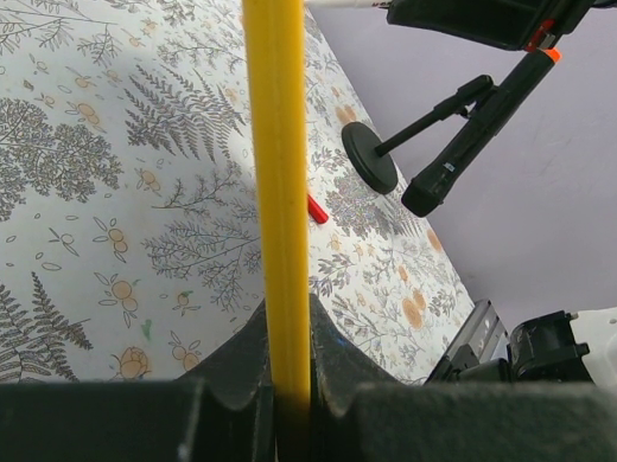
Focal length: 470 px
camera depth of pixel 516,257 ... 75 cm
pixel 306,374 distance from viewpoint ... 8 cm
pixel 135,120 distance to camera ... 35 cm
measured depth of pixel 145,306 ... 28 cm
